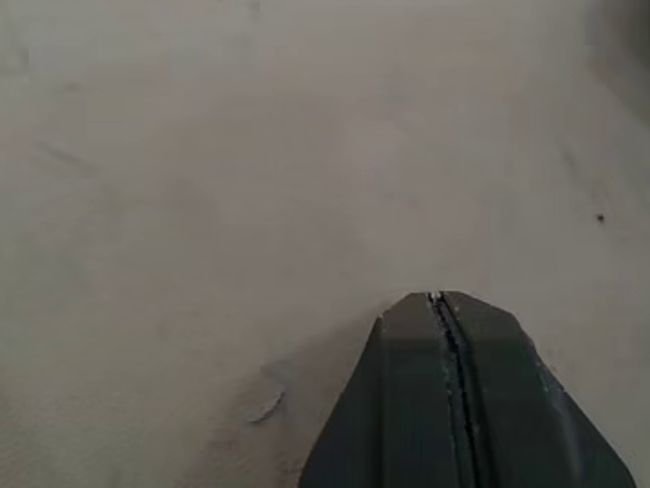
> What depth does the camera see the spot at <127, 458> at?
Approximately 91 mm.
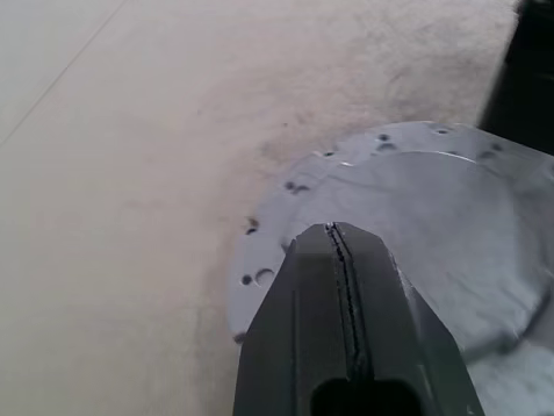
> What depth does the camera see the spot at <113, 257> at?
Approximately 172 mm.
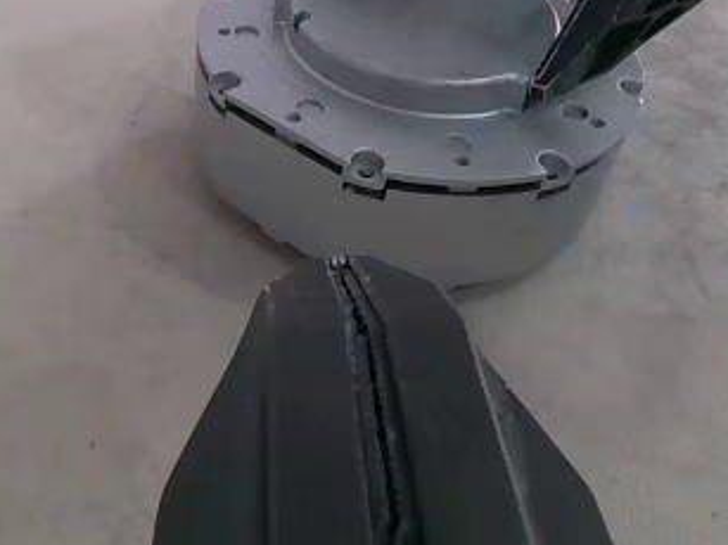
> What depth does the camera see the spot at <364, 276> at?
Approximately 83 mm.
